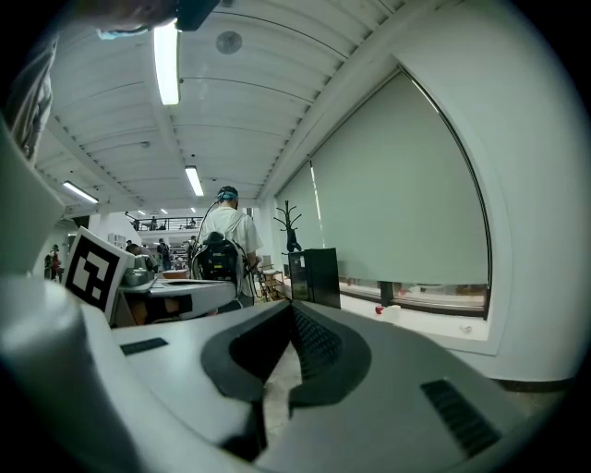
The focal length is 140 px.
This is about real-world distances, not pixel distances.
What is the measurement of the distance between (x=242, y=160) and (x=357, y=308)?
3.074 meters

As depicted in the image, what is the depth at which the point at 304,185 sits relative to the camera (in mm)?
2371

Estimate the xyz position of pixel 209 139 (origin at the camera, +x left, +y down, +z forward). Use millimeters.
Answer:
(1395, -1527, 1790)

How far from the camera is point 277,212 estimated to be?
357.4 cm

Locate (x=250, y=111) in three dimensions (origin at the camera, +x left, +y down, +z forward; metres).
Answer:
(0.605, -1.666, 1.478)

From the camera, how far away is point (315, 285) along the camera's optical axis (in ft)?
4.196

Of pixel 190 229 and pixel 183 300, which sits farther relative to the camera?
pixel 190 229

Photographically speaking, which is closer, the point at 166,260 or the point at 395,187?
the point at 395,187

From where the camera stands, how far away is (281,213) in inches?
127.91

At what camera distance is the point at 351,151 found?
1.406 meters

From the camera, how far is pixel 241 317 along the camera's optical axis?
0.245ft

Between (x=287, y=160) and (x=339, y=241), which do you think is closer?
(x=339, y=241)

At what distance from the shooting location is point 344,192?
156.8 centimetres

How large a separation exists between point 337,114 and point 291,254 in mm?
1821

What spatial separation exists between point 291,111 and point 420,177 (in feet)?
5.901

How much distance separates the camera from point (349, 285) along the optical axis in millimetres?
1989

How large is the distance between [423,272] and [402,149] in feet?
3.366

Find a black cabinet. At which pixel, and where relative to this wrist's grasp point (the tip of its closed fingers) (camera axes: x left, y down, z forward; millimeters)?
(314, 274), offset (-187, 333, 1183)
